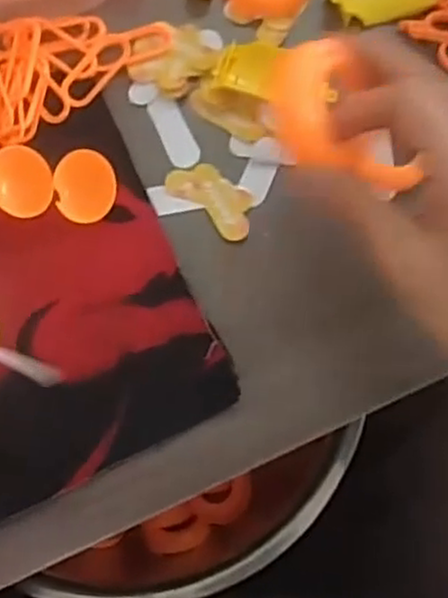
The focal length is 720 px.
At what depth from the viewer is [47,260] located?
1.296 ft

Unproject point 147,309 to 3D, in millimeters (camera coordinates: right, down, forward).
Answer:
(-42, 6, 398)

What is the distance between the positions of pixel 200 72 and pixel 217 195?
3.16 inches

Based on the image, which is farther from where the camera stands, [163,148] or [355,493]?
[355,493]

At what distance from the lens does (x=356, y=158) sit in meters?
0.299

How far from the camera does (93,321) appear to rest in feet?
1.297

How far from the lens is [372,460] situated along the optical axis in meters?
0.549

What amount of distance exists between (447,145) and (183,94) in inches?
7.87

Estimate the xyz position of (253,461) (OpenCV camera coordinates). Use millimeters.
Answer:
(15, 85, 386)

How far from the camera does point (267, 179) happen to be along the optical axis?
0.419m

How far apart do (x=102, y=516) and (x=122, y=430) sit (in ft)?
0.145

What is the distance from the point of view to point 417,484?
539mm

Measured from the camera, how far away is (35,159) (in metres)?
0.397

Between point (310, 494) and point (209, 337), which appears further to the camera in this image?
point (310, 494)

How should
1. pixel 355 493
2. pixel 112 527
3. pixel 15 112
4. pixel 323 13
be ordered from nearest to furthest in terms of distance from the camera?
pixel 112 527
pixel 15 112
pixel 323 13
pixel 355 493

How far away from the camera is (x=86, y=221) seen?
396mm

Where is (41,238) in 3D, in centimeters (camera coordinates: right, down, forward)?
(-10.2, -3.4, 39.4)

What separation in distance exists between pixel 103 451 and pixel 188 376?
5.9 centimetres

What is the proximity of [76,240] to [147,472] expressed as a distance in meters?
0.131

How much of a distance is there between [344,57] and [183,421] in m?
0.200

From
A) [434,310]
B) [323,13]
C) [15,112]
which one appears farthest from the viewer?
[323,13]

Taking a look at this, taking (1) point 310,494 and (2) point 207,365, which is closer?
(2) point 207,365

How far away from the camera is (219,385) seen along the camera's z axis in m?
0.385
